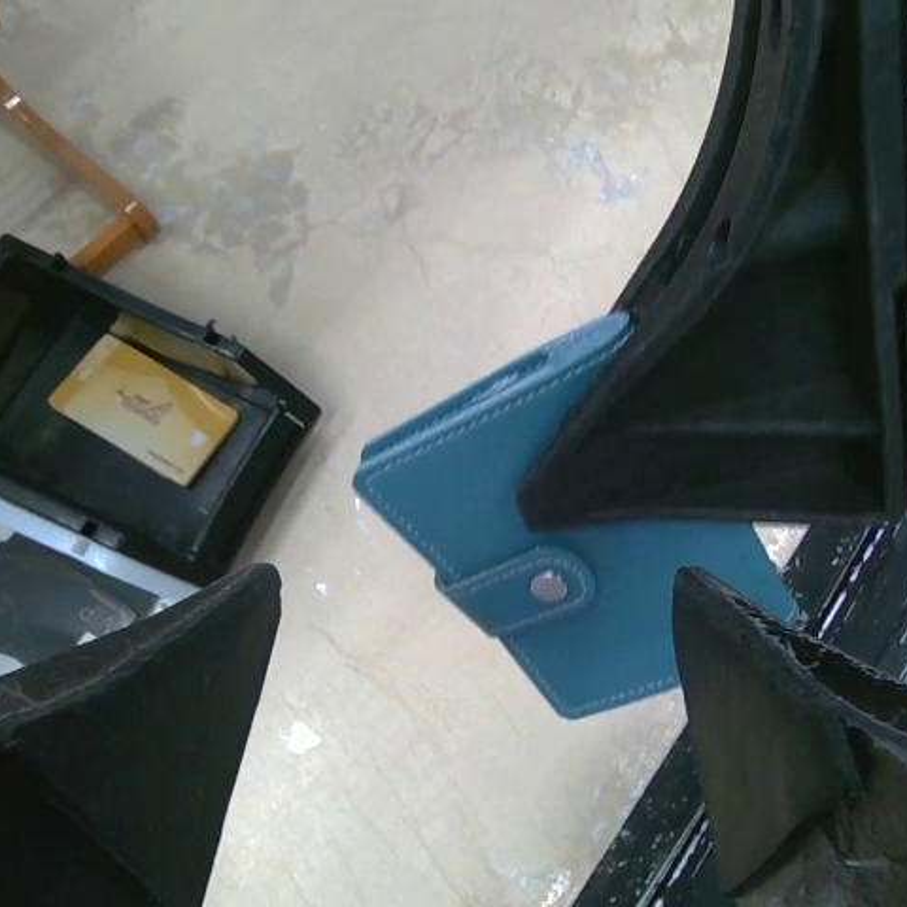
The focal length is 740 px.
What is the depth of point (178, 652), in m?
0.099
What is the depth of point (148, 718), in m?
0.091
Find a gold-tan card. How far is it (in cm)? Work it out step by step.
Location: (136, 405)
Edge pixels: (75, 367), (213, 452)
Size in the image = √((213 − 75)² + (452 − 367)²) = 162 px
Actual size ≈ 9.9 cm
Depth = focal length × actual size / size in the image = 740 × 9.9 / 162 = 45.2 cm
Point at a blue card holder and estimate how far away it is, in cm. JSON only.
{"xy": [577, 599], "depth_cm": 19.2}
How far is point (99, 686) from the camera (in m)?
0.082
